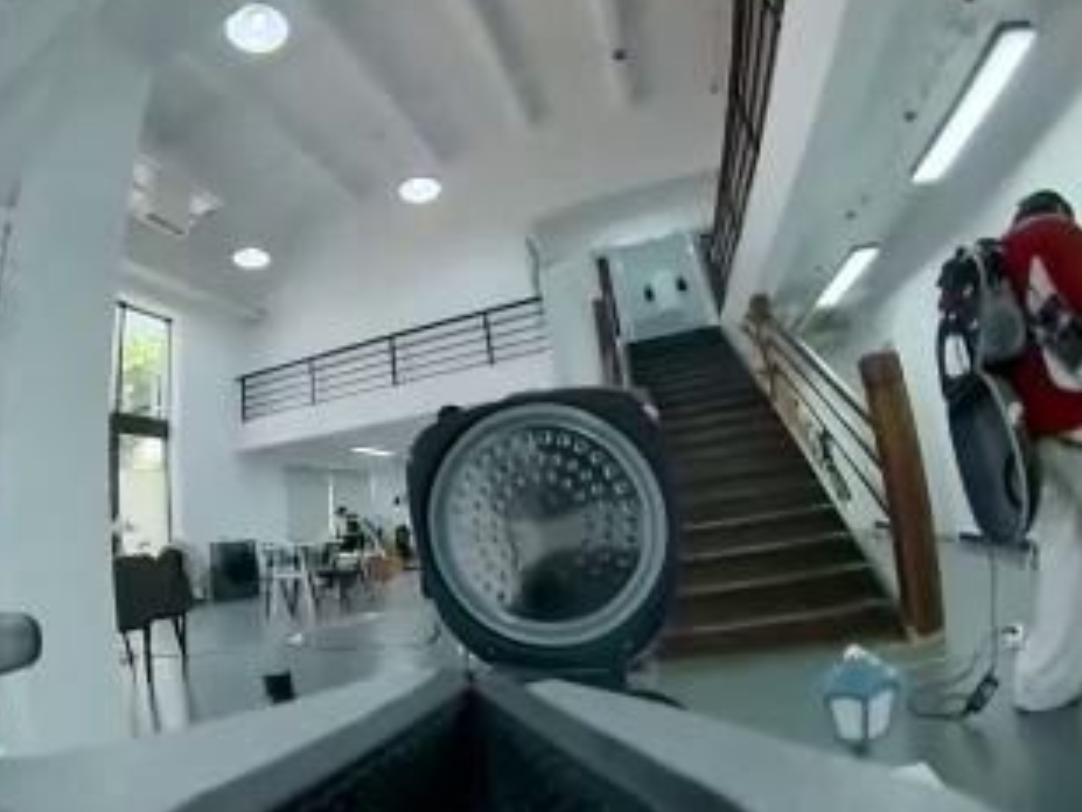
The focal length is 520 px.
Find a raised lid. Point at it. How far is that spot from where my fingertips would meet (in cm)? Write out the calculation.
Where the fingertips would meet: at (442, 653), depth ≈ 10.7 cm
Raised lid: at (541, 526), depth ≈ 50.1 cm
Forward = object depth − fingertip depth = 50.1 − 10.7 = 39.4 cm
Right of the fingertips ≈ 7.1 cm
Down from the fingertips ≈ 6.4 cm
Distance = √(forward² + right² + down²) = √(39.4² + 7.1² + 6.4²) = 40.5 cm
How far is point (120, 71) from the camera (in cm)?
131.5
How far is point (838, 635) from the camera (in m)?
2.085
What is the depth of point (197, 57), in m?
4.742
